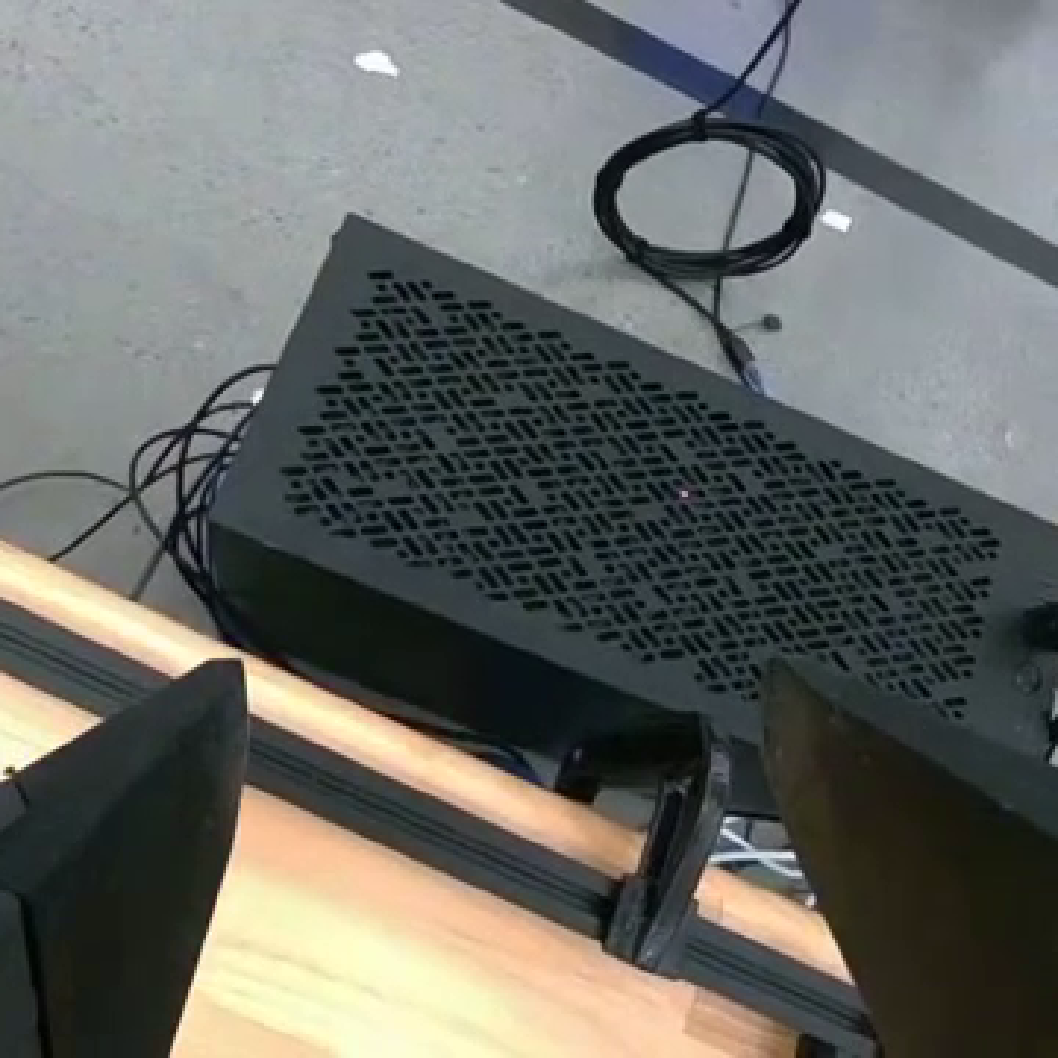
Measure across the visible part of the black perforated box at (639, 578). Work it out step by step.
Physical size ≈ 59.8 cm
Opposite edges: (252, 408), (1038, 754)
Size in the image = √((1038 − 252)² + (754 − 408)²) = 859 px
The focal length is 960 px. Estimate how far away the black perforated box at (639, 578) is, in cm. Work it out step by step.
Distance from the camera = focal length × physical size / size in the image = 960 × 59.8 / 859 = 66.8 cm
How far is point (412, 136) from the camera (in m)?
1.36
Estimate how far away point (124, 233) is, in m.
1.26
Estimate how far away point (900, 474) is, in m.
0.70
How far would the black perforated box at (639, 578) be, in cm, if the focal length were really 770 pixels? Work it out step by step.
Distance from the camera = focal length × physical size / size in the image = 770 × 59.8 / 859 = 53.6 cm
